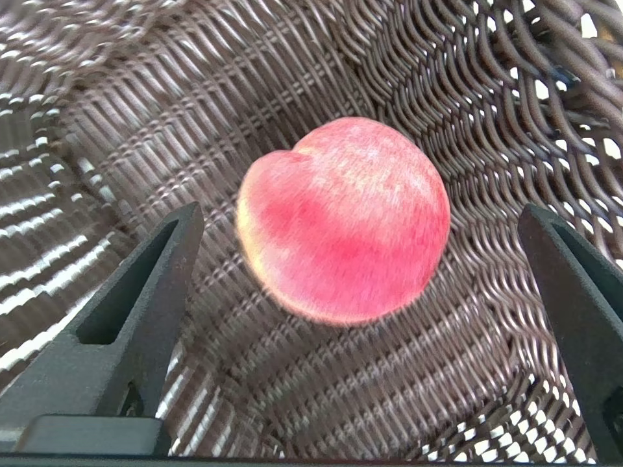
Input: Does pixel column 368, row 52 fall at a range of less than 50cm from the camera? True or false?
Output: true
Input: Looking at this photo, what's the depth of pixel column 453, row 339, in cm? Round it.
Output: about 23cm
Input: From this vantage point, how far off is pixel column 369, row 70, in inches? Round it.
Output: about 8in
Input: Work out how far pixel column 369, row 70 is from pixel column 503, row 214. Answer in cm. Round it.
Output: about 9cm
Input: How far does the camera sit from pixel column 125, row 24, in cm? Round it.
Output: about 18cm
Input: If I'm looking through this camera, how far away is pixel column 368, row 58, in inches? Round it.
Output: about 8in
